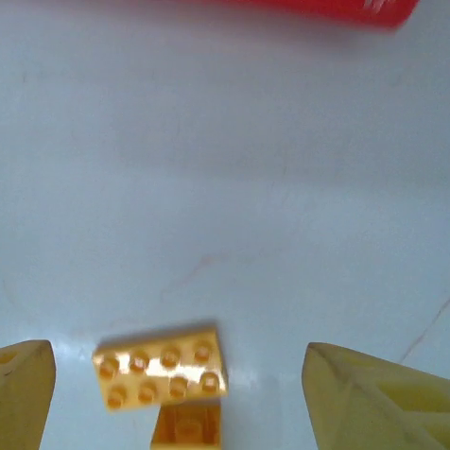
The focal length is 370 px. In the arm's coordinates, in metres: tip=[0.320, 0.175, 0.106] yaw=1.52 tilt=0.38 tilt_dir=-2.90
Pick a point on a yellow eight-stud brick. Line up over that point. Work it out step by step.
Yellow eight-stud brick: pixel (162, 369)
Where the gripper would land: (199, 276)
Offset right in the image ≈ -0.017 m
Offset up in the image ≈ -0.045 m
Image right, in the arm's axes = (cos(yaw), sin(yaw)) = (cos(1.52), sin(1.52)) = (0.051, 0.999)
Image up, in the arm's axes = (-sin(yaw), cos(yaw)) = (-0.999, 0.051)
Move = offset right × image right + offset up × image up = -0.017 × (0.051, 0.999) + (-0.045) × (-0.999, 0.051) = (0.044, -0.019) m
Goal = tip + move = (0.320, 0.175) + (0.044, -0.019) = (0.364, 0.156) m
Distance to move = √(0.044² + (-0.019)²) = 0.048 m
Already lined up (within 0.02 m)? 0.048 ≥ 0.02, so no
